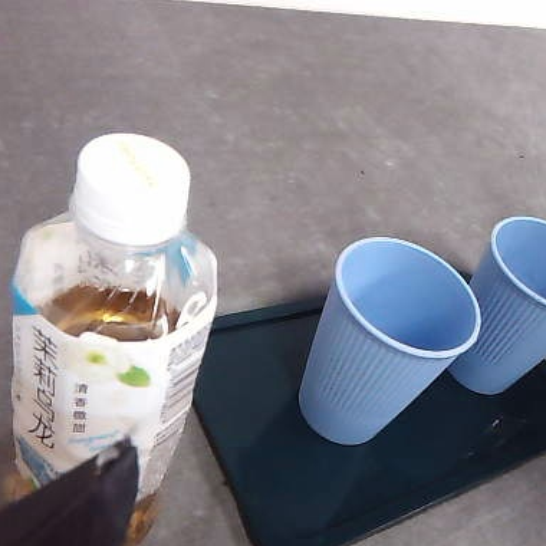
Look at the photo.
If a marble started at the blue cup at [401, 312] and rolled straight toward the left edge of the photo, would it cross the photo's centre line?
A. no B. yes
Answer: B
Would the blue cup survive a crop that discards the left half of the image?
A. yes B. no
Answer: A
